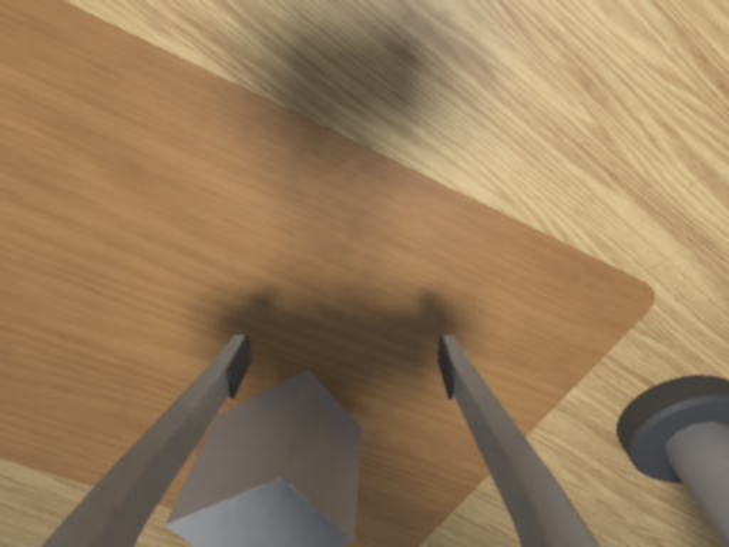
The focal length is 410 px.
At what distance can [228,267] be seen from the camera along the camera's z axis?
0.258 metres

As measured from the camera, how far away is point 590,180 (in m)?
0.224

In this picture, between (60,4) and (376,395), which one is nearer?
(60,4)

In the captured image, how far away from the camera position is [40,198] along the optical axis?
242mm

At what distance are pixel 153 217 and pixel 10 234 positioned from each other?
9.4 cm

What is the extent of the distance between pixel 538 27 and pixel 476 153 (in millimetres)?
62

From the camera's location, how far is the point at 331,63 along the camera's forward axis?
7.99 inches

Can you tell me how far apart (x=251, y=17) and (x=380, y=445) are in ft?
0.989

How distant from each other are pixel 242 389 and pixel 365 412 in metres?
0.094

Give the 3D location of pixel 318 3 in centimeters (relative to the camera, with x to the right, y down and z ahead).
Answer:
(-2.2, -12.6, 19.1)

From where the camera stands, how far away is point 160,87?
21.0cm

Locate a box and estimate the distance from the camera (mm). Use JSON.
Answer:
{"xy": [275, 473], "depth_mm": 225}

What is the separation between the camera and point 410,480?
350mm

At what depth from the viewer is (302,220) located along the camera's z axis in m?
0.241

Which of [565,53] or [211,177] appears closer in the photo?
[565,53]

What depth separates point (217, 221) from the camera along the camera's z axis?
0.800 ft

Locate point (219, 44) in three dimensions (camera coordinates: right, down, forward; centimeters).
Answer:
(-7.1, -11.2, 20.1)

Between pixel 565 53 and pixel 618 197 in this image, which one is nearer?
pixel 565 53
